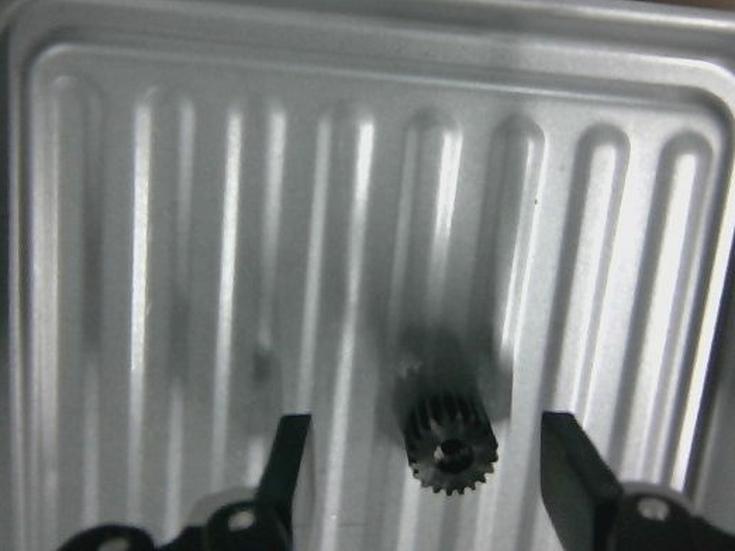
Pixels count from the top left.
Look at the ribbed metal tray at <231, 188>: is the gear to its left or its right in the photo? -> right
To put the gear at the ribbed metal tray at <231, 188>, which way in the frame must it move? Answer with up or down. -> up
